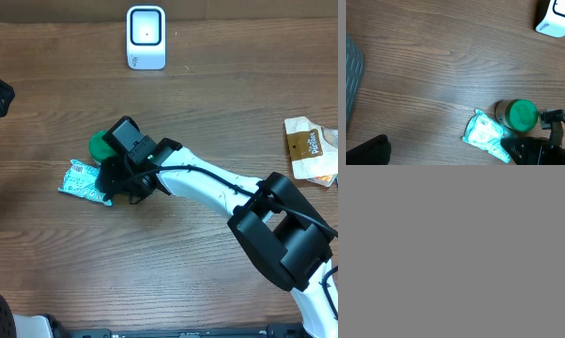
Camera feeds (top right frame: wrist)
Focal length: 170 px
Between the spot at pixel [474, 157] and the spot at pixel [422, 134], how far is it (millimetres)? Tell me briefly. About 133 millimeters.
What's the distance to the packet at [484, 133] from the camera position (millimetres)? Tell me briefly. 376 millimeters, roughly.
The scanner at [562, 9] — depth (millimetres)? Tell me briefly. Roughly 389 millimeters from the viewpoint.
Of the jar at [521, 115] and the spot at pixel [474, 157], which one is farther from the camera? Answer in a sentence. It's the spot at pixel [474, 157].
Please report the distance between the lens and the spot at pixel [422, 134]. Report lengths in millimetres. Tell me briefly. Roughly 387 millimeters.
